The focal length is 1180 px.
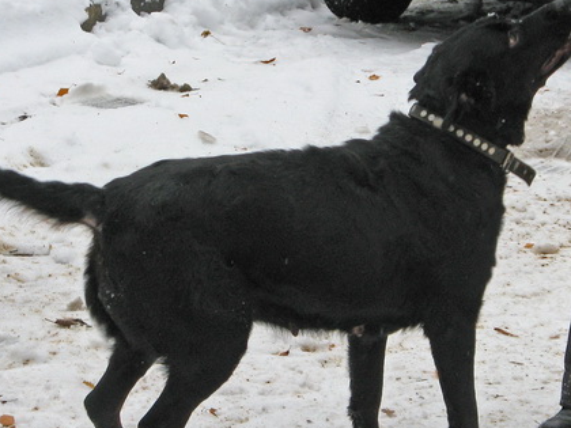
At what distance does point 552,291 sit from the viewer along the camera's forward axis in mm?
4710

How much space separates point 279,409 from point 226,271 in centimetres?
86

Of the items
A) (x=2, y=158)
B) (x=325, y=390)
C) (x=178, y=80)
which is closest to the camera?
(x=325, y=390)

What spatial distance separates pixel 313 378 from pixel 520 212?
6.00 ft

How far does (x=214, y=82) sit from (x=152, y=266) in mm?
3832

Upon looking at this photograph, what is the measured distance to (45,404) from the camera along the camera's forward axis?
373cm

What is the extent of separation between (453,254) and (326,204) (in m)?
0.39

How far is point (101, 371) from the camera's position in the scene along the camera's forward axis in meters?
4.00

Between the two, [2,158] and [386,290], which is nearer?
[386,290]

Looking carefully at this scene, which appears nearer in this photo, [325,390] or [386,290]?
[386,290]

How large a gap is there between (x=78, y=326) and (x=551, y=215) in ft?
7.56

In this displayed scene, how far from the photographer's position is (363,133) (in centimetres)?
616

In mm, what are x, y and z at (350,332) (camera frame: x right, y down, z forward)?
(185, 338, 3361)

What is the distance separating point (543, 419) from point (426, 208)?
3.14ft

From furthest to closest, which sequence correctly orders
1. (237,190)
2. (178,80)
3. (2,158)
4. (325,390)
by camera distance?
(178,80)
(2,158)
(325,390)
(237,190)

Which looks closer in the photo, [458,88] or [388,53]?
[458,88]

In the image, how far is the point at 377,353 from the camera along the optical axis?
352 cm

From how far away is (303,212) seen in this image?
3.15m

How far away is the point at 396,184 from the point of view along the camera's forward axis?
330 centimetres

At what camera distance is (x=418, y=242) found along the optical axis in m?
3.25

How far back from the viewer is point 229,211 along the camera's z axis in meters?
3.10

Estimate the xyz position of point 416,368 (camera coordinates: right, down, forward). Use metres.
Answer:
(0.47, 0.55, 4.18)

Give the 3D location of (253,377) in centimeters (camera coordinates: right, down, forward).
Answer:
(-11, 55, 401)
